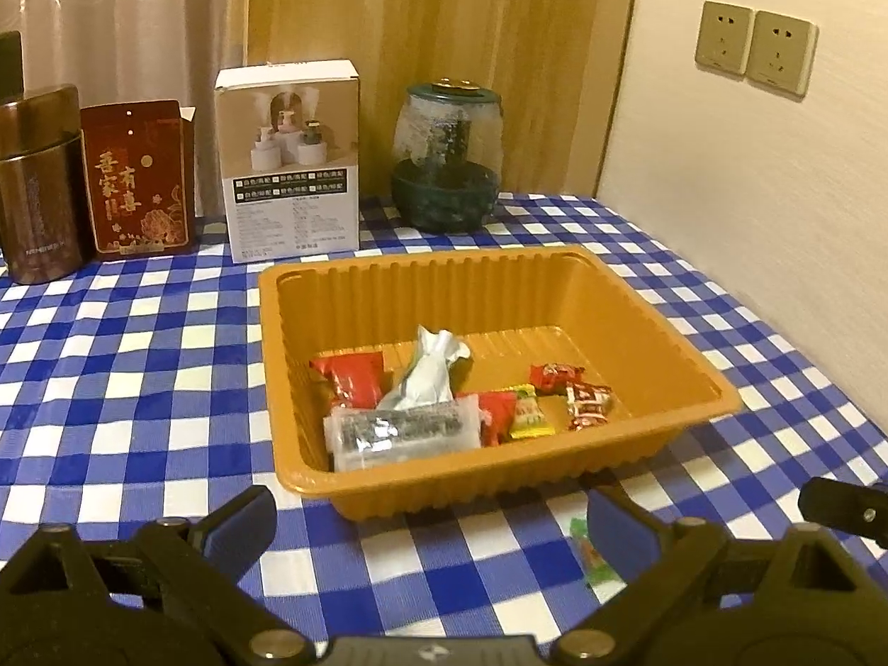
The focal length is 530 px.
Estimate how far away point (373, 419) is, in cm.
28.9
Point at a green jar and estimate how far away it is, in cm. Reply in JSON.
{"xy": [448, 130], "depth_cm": 50.9}
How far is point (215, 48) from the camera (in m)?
1.121
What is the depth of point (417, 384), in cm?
33.4
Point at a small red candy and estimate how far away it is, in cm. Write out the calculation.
Location: (551, 377)
Endpoints: (529, 379), (580, 379)
Size in the image = 580 - 529 = 51 px
Actual size ≈ 3.7 cm
Distance from the camera = focal length · actual size / size in the image = 530 · 3.7 / 51 = 38.5 cm
